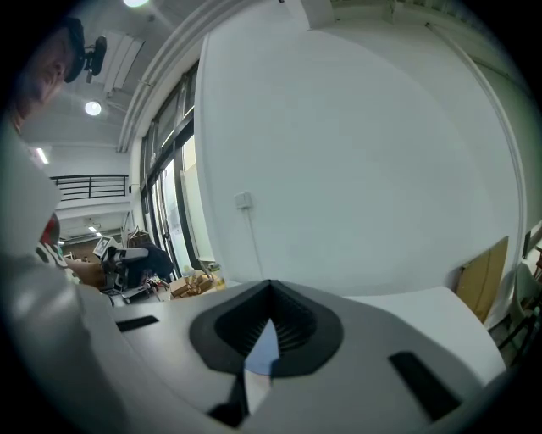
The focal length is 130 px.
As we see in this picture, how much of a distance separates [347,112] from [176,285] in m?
1.483

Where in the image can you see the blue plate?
(262, 351)

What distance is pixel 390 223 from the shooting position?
42.8cm

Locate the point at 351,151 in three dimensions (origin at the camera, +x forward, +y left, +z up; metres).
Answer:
(0.467, -0.327, 0.287)

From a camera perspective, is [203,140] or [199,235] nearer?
[203,140]

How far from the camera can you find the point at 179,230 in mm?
1727

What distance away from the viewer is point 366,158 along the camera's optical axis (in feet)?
1.456

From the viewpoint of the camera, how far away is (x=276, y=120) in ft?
1.926

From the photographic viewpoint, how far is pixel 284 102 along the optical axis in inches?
21.69

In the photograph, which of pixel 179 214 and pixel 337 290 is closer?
pixel 337 290

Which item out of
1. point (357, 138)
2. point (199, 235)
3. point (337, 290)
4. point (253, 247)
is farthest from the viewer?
point (199, 235)

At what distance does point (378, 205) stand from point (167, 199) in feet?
9.016

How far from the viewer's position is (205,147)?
835 mm

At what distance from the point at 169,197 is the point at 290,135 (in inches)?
88.05

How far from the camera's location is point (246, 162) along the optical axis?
2.267 ft

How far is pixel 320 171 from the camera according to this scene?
534 mm

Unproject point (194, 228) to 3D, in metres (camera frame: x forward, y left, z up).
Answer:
(1.548, 1.077, -0.138)

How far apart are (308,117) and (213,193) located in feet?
2.411
